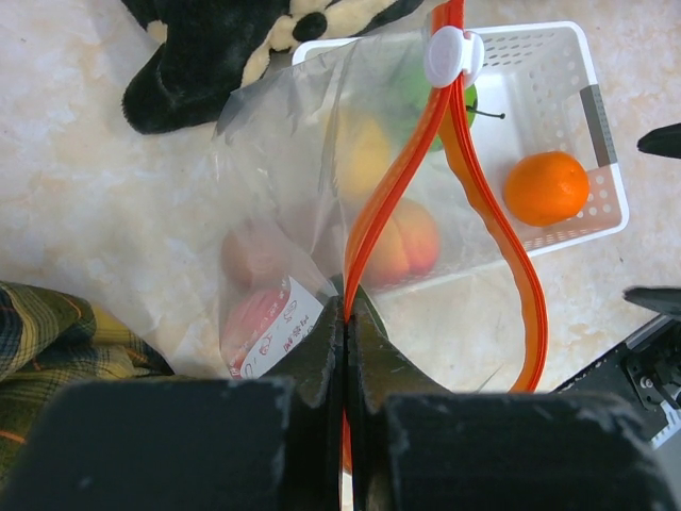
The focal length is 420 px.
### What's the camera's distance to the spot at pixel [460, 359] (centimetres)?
About 43.2 cm from the camera.

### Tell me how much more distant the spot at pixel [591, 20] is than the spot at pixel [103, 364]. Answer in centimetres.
Around 23.5 cm, I think.

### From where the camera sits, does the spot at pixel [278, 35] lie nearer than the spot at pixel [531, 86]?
yes

